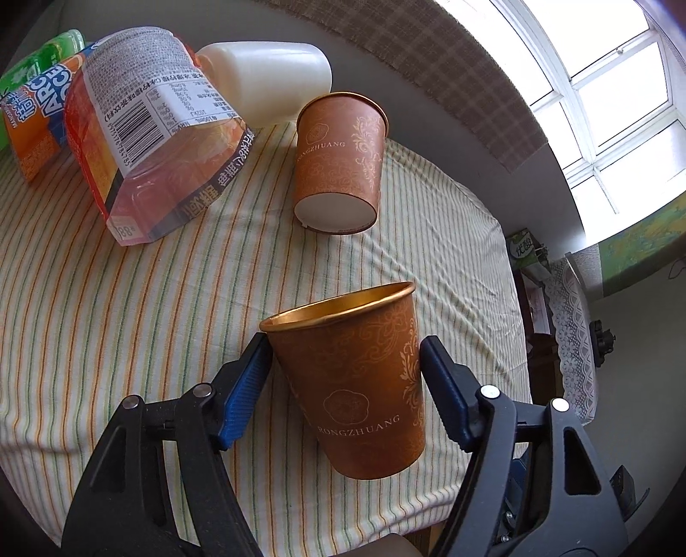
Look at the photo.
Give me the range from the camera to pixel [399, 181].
269 millimeters
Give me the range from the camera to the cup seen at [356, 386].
85 millimeters
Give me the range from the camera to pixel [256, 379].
92 millimeters
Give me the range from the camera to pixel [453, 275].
263 millimeters
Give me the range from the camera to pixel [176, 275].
115 millimeters
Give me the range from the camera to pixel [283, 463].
108 millimeters
